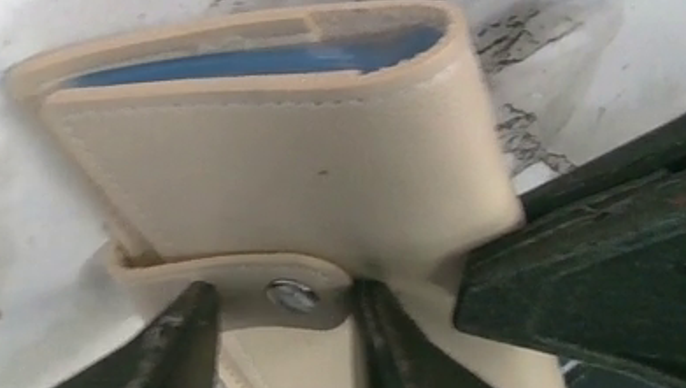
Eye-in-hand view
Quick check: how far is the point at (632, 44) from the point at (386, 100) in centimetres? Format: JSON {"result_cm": 14.3}
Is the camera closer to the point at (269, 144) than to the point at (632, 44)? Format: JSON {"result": true}
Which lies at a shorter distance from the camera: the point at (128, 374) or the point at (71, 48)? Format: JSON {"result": "point at (128, 374)"}
